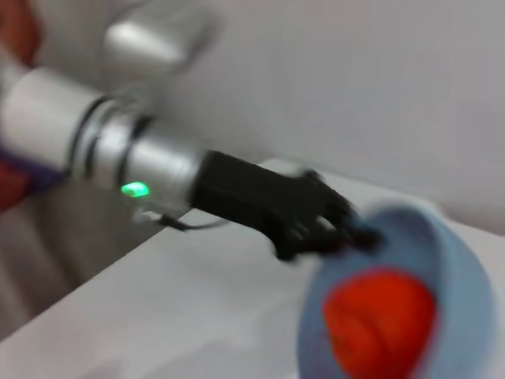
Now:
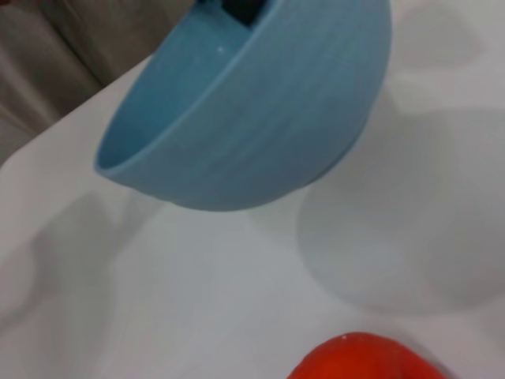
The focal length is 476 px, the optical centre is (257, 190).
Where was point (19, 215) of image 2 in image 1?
out of view
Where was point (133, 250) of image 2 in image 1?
out of view
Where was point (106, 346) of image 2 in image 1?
out of view
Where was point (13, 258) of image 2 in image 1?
out of view
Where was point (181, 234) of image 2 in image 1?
out of view
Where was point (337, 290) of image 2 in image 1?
out of view
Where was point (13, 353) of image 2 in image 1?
out of view
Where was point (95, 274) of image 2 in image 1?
out of view
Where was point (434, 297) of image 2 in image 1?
out of view
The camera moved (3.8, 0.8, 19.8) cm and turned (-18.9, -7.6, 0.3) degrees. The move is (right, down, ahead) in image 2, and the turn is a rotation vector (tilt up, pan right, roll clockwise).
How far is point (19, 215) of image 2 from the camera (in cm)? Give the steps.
Match in image 1: out of view, so can't triangulate
Depth ≈ 48.7 cm
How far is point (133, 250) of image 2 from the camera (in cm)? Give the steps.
Match in image 1: out of view, so can't triangulate
Depth ≈ 36.3 cm
